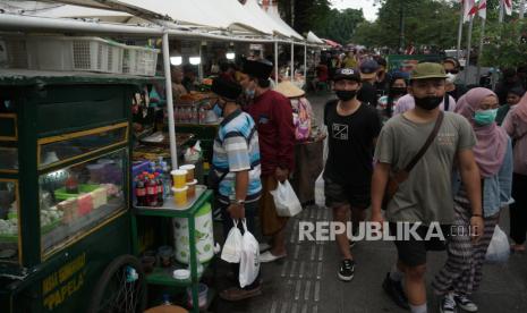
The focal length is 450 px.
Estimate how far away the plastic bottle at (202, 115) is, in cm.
561.7
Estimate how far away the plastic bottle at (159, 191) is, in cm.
339.2
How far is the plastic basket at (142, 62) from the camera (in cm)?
358.4
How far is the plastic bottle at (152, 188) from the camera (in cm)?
332.8
